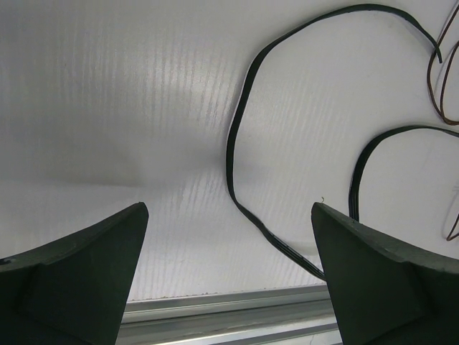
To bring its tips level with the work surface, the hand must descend 33mm.
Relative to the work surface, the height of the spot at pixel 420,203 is 0mm.
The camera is 159mm above the work surface.
